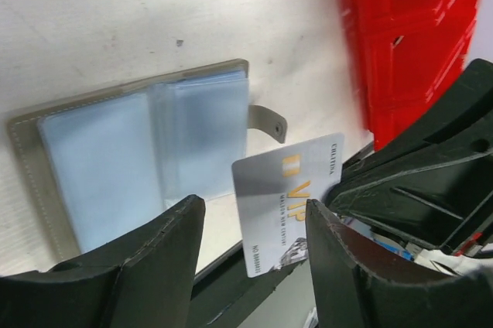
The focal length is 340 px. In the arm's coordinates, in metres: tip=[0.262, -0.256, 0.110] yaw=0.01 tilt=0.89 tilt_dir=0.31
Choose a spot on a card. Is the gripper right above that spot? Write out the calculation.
Card: at (289, 175)
Going straight down, the gripper lands at: (240, 196)
Offset right in the picture ≈ 0.021 m
Offset up in the picture ≈ 0.006 m
Picture right, in the arm's axes = (cos(yaw), sin(yaw)) = (cos(0.01), sin(0.01)) = (1.000, 0.010)
Picture up, in the arm's axes = (-sin(yaw), cos(yaw)) = (-0.010, 1.000)
Move = offset right × picture right + offset up × picture up = 0.021 × (1.000, 0.010) + 0.006 × (-0.010, 1.000) = (0.021, 0.006) m
Goal = tip + move = (0.262, -0.256) + (0.021, 0.006) = (0.283, -0.250) m
Length of the move = √(0.021² + 0.006²) = 0.022 m
Lined up (within 0.02 m)? 0.022 ≥ 0.02, so no
